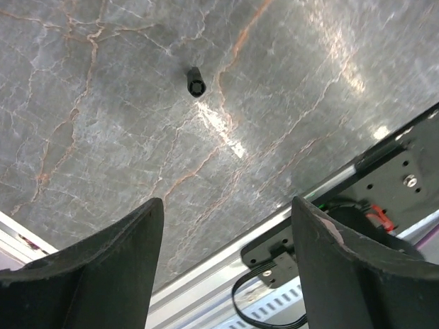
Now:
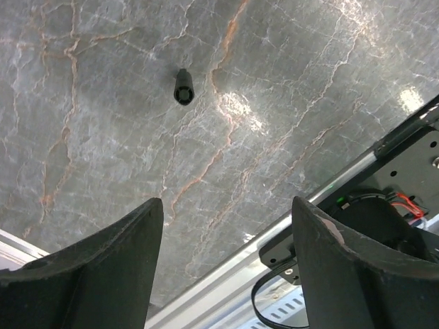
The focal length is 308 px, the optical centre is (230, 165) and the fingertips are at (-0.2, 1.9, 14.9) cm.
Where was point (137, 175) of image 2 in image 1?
[135, 163]
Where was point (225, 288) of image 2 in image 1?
[204, 287]
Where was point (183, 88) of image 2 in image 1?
[197, 81]
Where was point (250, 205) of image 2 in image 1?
[238, 204]
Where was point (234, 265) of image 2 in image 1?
[215, 263]
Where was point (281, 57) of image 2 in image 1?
[282, 68]
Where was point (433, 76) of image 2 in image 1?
[409, 103]
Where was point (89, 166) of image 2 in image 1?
[91, 149]
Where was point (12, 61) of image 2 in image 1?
[36, 39]
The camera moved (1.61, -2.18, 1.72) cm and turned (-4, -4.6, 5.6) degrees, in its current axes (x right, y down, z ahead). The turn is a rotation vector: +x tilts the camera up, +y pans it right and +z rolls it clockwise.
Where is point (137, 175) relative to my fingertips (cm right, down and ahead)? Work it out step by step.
Match in image 1: (135, 163)
Lens distortion: small
Without the rotation = (135, 163) rotated by (4, 4.6, -5.6) degrees = (161, 150)
Parallax in y = 150 - 175 = -25 px
Pixels from centre = 150 - 165 = -15 px
Depth = (focal length · move down - pixels from centre · move ahead) / parallax = (308 · (-2.18) - (-15) · 1.72) / (-25) = (-671.44 - (-25.8)) / (-25) = -645.64 / (-25) = 25.8 cm
Right of the camera = (x - centre x) · depth / focal length = (137 - 230) · 25.8 / 308 = -7.8 cm
Down from the camera = (y - centre y) · depth / focal length = (175 - 165) · 25.8 / 308 = 0.8 cm
From the fingertips = (right, down, depth) - fingertips = (-7.8, 0.8, 25.8) - (-0.2, 1.9, 14.9) = (-7.6, -1.1, 10.9) cm
Is that point where the fingertips would close? no
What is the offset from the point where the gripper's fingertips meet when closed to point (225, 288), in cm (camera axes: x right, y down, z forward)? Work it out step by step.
Match in image 1: (204, 287)
Lens distortion: small
Without the rotation = (204, 287) rotated by (4, 4.6, -5.6) degrees = (240, 263)
Parallax in y = 263 - 288 = -25 px
Pixels from centre = 263 - 165 = 98 px
Depth = (focal length · move down - pixels from centre · move ahead) / parallax = (308 · (-2.18) - 98 · 1.72) / (-25) = (-671.44 - 168.56) / (-25) = -840 / (-25) = 33.6 cm
Right of the camera ≈ -0.5 cm
Down from the camera ≈ 13.6 cm
From the fingertips = (right, down, depth) - fingertips = (-0.5, 13.6, 33.6) - (-0.2, 1.9, 14.9) = (-0.3, 11.7, 18.7) cm
Is that point where the fingertips would close? no
